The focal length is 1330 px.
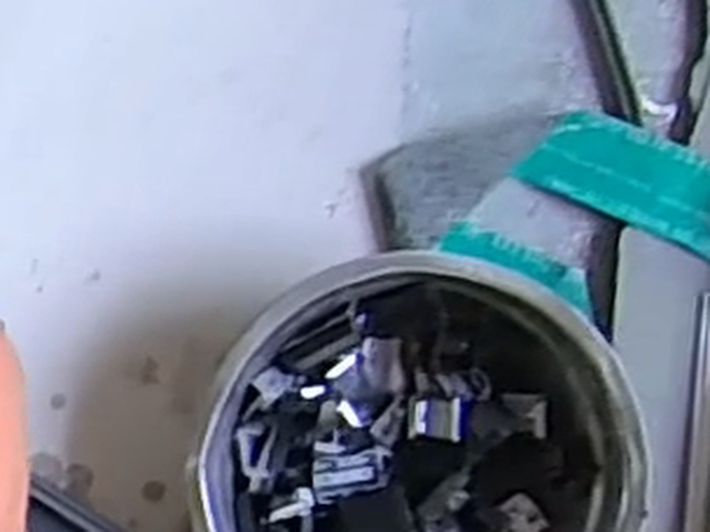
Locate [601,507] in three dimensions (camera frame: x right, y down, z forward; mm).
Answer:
(103, 101, 564)

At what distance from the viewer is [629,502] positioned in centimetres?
55.5

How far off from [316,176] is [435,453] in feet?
0.435

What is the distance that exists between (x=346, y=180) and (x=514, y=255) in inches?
3.26

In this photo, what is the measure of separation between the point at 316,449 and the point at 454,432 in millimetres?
60

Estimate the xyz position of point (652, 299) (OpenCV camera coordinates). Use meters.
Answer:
(0.134, 0.016, 0.615)

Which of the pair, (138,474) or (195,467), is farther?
(138,474)

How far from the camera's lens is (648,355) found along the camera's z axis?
0.624m

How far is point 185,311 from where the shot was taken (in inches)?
22.87

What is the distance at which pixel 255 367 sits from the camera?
541 mm

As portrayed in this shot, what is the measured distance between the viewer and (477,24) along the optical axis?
2.000ft

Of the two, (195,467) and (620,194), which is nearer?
(195,467)

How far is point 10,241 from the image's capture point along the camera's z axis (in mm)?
560

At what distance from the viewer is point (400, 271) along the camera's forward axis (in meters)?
0.542

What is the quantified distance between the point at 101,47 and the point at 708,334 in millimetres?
298

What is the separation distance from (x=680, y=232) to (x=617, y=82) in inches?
2.85

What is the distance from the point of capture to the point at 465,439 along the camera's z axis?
57.3cm

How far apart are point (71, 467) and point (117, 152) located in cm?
13.9

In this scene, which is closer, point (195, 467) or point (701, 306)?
point (195, 467)

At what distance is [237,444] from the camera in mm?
557

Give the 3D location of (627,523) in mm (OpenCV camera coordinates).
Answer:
(111, 106, 554)
